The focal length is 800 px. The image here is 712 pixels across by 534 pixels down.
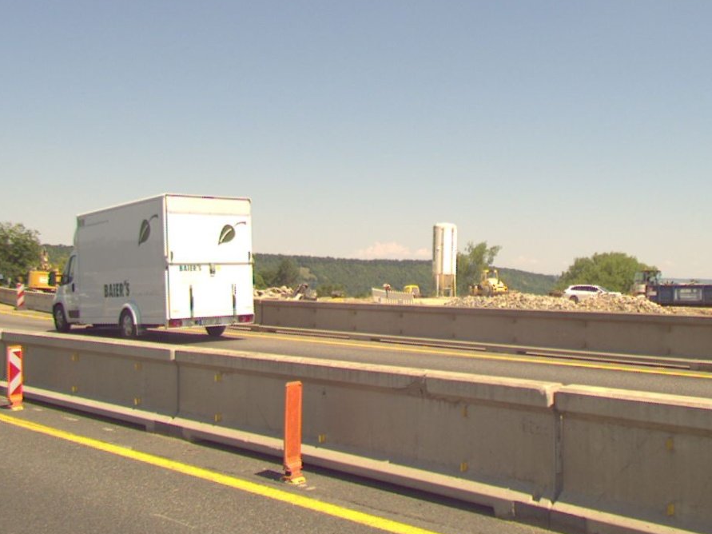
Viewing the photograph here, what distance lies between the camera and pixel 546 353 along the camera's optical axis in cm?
1350

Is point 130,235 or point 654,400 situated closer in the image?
point 654,400

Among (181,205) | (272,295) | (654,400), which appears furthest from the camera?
(272,295)

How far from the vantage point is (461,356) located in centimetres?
1415

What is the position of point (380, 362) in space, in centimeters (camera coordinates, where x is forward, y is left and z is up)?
(1345, -43, -157)

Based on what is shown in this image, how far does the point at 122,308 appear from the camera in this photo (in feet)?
59.5

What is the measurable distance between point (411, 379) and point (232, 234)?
6801 millimetres

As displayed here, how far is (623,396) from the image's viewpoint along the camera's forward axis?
938 centimetres

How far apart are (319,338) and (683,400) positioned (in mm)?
10781

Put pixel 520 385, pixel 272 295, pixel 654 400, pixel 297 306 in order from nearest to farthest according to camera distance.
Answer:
pixel 654 400 → pixel 520 385 → pixel 272 295 → pixel 297 306

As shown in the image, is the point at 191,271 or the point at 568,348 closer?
the point at 568,348

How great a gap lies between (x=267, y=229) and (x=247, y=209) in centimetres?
65

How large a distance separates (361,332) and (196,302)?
3602mm

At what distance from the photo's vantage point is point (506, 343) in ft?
46.8

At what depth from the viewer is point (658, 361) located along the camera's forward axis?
39.0 feet

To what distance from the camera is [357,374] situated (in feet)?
38.7

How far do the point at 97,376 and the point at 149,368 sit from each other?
1.12 metres

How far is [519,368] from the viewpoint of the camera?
480 inches

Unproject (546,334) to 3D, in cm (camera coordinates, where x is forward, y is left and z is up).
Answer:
(1364, -331, -113)

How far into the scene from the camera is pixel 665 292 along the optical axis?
181 ft

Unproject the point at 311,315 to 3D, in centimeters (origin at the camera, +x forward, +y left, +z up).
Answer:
(1886, 104, -111)

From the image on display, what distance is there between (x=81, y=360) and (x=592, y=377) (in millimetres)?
6633

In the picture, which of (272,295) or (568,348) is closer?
(568,348)
